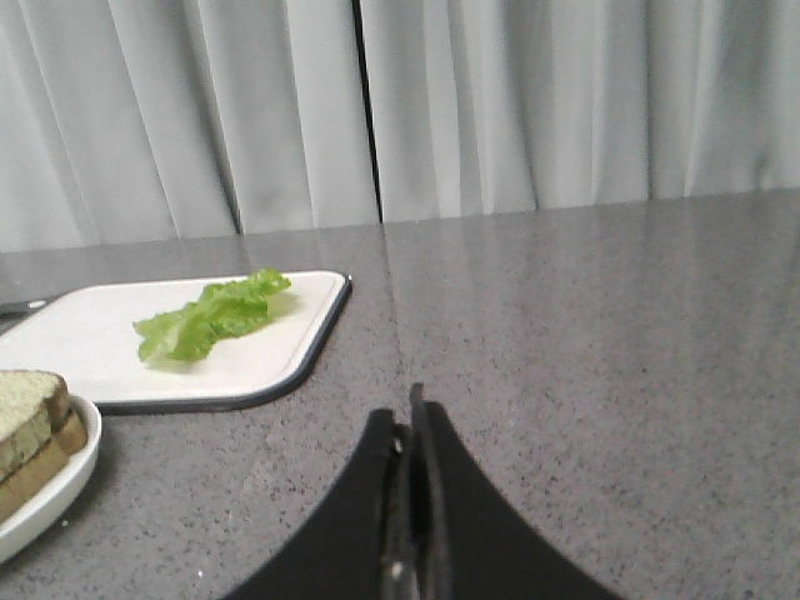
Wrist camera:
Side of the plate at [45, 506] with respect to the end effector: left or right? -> Left.
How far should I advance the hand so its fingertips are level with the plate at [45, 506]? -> About 146 mm.
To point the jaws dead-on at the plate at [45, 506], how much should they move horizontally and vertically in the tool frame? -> Left: 175 mm, down: 136 mm.
